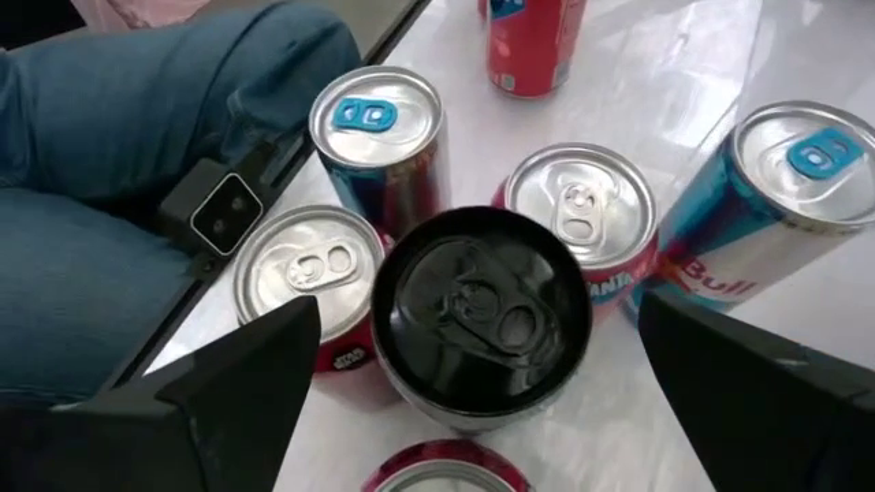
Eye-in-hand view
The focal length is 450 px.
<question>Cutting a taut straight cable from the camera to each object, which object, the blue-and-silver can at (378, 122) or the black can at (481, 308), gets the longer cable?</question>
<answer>the blue-and-silver can</answer>
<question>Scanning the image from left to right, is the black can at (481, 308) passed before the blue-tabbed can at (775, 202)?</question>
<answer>yes</answer>
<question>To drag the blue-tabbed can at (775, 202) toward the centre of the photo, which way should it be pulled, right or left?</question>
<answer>left</answer>
